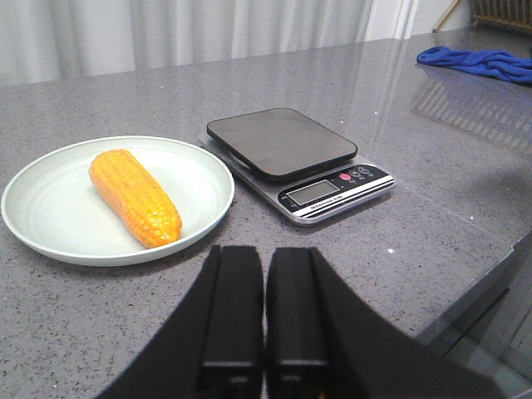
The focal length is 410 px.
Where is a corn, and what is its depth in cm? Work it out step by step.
Position in the image: (130, 190)
Edge pixels: (117, 213), (156, 182)
Size in pixels = √((156 − 117)² + (213 − 182)²) = 50 px
Real size ≈ 4.3 cm
Depth = focal length × real size ÷ size in pixels = 410 × 4.3 ÷ 50 = 35.3 cm
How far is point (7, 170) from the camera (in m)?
0.432
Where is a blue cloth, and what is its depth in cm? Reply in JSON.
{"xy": [497, 64], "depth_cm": 92.9}
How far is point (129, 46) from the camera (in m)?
0.713
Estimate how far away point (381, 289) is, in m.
0.327
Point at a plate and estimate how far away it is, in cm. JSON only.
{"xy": [54, 209], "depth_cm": 37.4}
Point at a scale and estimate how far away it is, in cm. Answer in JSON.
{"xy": [305, 169], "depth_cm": 42.3}
